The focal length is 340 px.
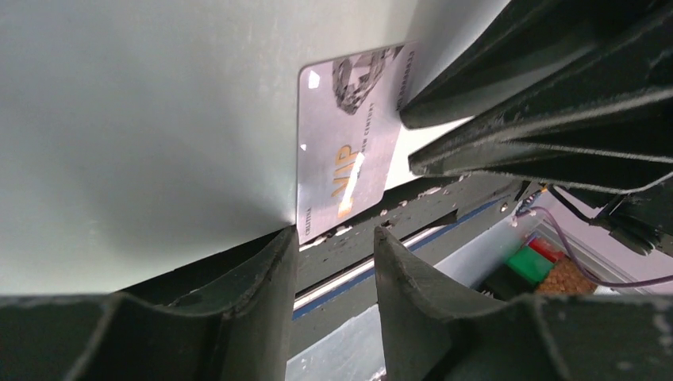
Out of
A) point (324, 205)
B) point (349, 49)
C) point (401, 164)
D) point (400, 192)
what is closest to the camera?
point (349, 49)

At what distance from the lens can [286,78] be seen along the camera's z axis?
0.098 meters

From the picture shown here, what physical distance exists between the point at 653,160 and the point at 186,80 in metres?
0.144

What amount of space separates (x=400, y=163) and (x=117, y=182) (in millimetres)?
124

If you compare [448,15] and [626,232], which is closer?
[448,15]

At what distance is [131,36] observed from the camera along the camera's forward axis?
0.222 feet

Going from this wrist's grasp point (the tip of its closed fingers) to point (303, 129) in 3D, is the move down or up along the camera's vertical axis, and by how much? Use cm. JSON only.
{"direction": "up", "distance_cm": 3.9}

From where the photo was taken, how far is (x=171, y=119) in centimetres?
8.3

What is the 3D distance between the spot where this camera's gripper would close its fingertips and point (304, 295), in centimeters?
6.4

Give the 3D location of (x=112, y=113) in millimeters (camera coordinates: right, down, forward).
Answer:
(-49, -17, 74)

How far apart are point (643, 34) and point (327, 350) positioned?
0.277 m

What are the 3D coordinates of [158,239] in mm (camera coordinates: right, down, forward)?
(-55, 15, 104)

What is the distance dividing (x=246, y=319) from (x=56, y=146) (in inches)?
2.13

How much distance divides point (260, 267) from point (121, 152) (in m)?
0.045

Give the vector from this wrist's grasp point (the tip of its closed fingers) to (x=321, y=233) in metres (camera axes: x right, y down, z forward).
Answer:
(-0.007, 0.002, 0.015)

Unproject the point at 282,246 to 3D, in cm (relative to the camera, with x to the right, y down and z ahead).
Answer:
(-1.9, 1.9, 11.6)

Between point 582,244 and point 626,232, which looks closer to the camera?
point 626,232

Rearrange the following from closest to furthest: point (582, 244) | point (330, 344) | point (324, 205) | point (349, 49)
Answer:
point (349, 49)
point (324, 205)
point (330, 344)
point (582, 244)

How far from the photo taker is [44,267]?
8.6 cm

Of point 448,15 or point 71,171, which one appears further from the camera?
point 448,15

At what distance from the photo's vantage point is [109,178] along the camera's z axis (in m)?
0.082

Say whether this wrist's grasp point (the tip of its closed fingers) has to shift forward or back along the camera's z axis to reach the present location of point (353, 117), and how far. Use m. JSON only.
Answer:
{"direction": "back", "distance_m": 0.023}

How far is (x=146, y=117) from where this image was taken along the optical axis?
0.079 m

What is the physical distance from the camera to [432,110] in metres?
0.137

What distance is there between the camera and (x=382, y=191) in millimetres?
178

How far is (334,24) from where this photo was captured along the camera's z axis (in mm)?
96

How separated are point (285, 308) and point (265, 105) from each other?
0.063m
